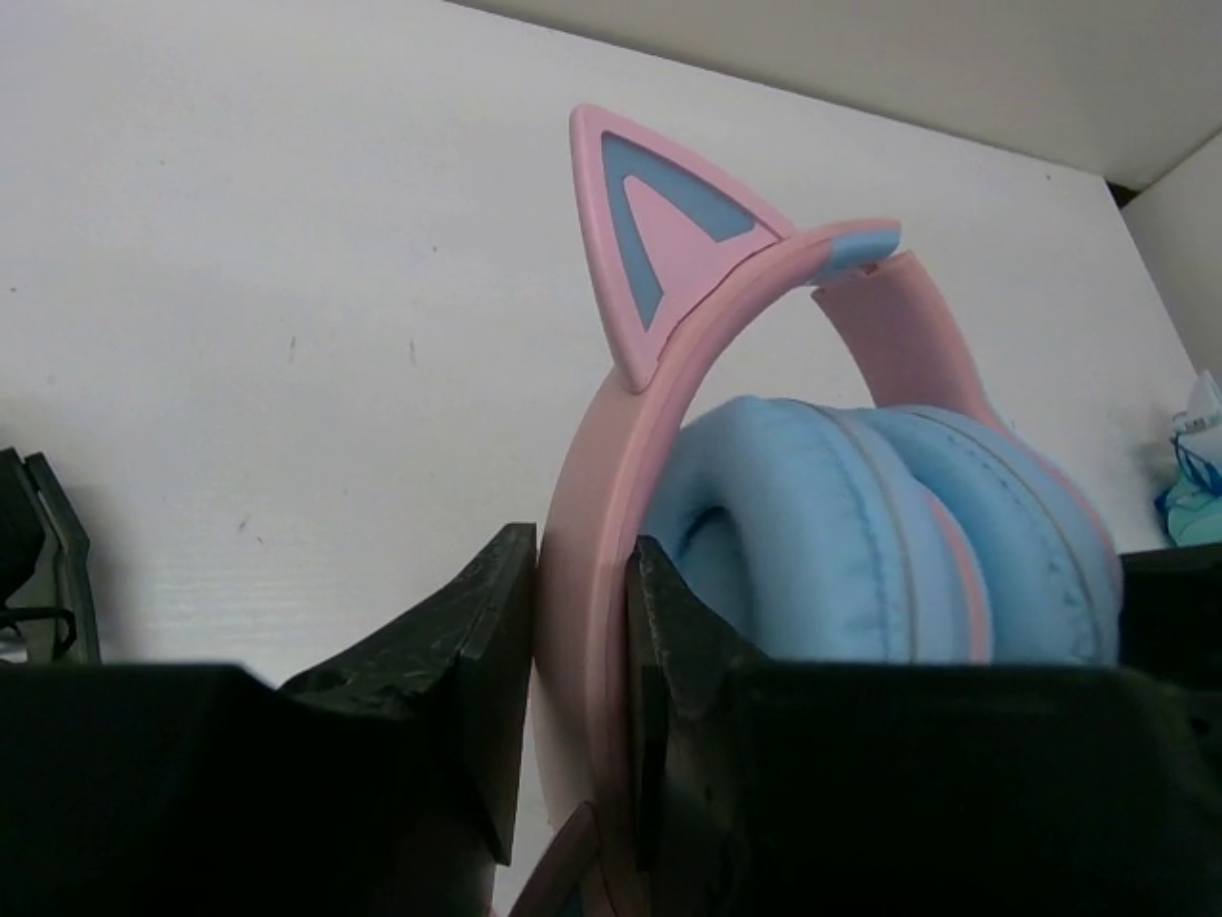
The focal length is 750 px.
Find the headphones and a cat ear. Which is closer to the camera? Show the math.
Headphones: at (898, 530), depth ≈ 11.8 cm
Cat ear: at (673, 224), depth ≈ 14.3 cm
Compare the depths: 11.8 < 14.3
Answer: headphones
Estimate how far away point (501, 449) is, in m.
0.425
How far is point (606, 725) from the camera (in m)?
0.122
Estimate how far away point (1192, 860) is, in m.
0.030
